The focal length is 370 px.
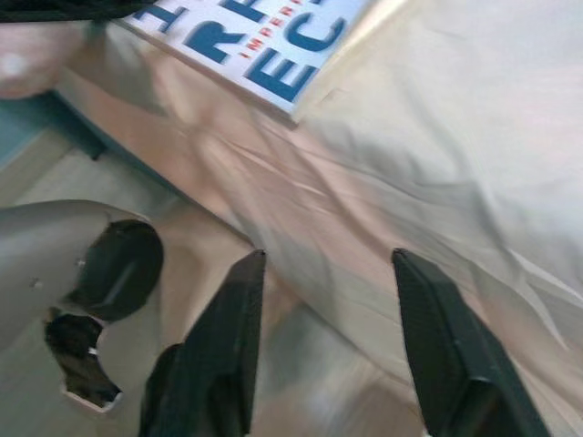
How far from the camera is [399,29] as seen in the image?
22.2 cm

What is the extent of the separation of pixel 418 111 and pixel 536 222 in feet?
0.254

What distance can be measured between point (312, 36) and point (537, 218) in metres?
0.155

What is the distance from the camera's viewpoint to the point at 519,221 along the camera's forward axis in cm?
16.8

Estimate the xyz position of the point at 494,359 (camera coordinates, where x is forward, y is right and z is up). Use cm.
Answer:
(6.9, 3.8, -2.8)

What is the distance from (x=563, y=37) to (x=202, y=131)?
0.236 metres

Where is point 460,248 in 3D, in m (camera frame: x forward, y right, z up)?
(0.196, 0.090, -0.019)

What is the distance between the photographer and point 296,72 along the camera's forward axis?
213 millimetres

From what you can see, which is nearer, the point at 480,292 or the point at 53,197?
the point at 480,292

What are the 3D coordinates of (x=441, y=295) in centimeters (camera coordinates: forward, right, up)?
(8.3, 3.4, -1.9)

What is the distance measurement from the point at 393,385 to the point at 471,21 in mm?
420

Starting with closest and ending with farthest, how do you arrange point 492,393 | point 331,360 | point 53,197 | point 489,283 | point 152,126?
point 492,393, point 489,283, point 152,126, point 331,360, point 53,197

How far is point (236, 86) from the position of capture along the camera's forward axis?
23.4 cm

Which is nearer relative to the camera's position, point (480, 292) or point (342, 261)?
point (480, 292)

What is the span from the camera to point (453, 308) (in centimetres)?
7.9

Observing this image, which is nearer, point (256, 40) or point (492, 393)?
point (492, 393)

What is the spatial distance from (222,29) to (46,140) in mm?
732

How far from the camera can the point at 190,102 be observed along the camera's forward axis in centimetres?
27.7

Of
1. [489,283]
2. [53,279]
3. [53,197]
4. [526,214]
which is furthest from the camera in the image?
[53,197]

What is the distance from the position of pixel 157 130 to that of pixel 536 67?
30.1 cm

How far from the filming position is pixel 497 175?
0.559 feet

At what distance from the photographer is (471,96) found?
0.624 ft

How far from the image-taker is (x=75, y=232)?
25.1 centimetres
